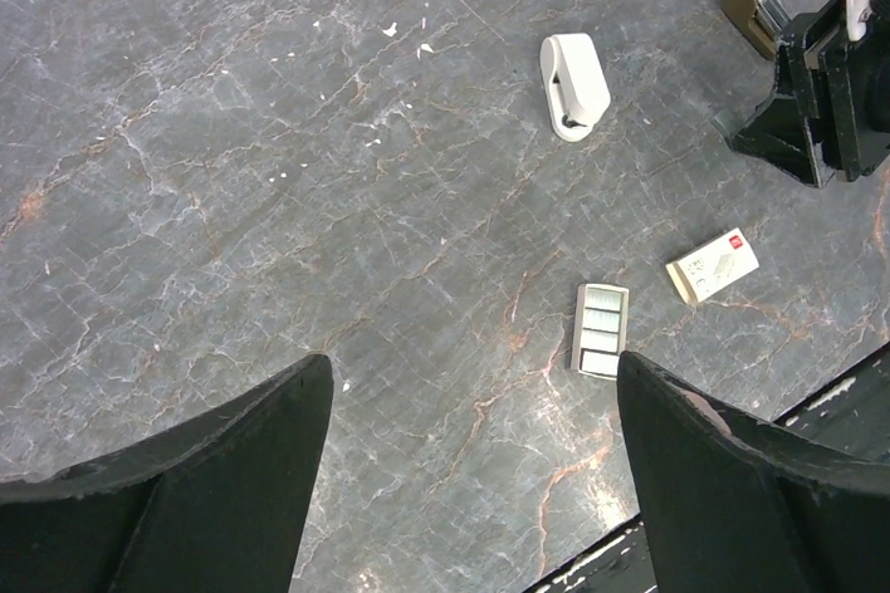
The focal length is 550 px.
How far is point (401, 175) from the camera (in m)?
0.34
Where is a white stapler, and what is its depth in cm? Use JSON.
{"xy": [575, 87], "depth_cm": 32.8}
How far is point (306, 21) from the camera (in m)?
0.34
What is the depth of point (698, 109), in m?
0.39
